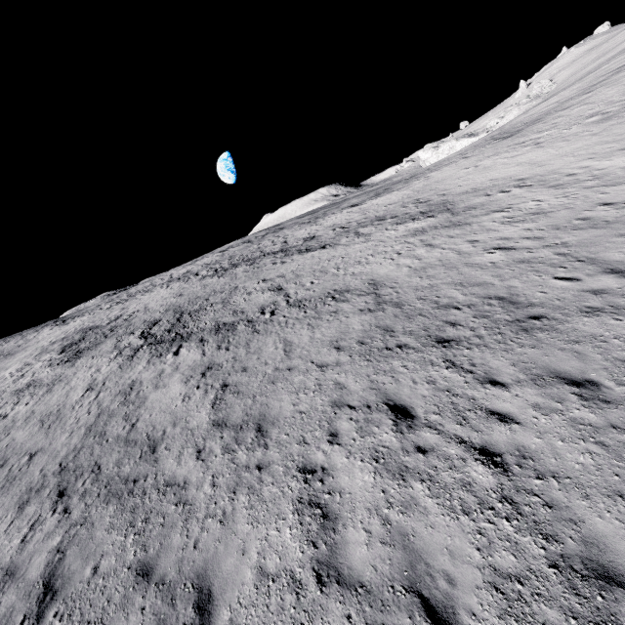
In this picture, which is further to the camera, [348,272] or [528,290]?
[348,272]

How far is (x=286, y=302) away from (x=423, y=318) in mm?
8697

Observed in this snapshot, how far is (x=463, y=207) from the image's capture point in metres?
21.1

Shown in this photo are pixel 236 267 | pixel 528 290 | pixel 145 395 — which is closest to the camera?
pixel 528 290

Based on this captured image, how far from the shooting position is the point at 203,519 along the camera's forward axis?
745cm

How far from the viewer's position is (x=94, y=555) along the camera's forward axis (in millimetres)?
7535

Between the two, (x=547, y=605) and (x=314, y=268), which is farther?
(x=314, y=268)

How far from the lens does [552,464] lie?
6.02 metres

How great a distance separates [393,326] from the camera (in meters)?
12.0

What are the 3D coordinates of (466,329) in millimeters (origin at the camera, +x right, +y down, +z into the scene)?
(5076, 564, 10312)

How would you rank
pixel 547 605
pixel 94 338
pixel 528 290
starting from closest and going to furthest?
pixel 547 605
pixel 528 290
pixel 94 338

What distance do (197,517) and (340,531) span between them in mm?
3633

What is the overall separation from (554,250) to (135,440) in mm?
17502

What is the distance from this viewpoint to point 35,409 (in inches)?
665

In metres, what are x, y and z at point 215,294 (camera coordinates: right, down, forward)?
(-8.25, -1.53, 26.55)

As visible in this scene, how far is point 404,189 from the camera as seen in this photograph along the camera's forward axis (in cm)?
3678

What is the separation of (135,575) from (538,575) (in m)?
7.74

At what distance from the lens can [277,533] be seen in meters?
6.58

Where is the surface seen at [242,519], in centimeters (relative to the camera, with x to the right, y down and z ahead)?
(-159, 471, 712)

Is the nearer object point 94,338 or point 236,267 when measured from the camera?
point 94,338

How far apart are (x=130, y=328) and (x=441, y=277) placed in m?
24.9

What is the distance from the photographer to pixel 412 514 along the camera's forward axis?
6078 mm

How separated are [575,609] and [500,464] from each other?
225 cm
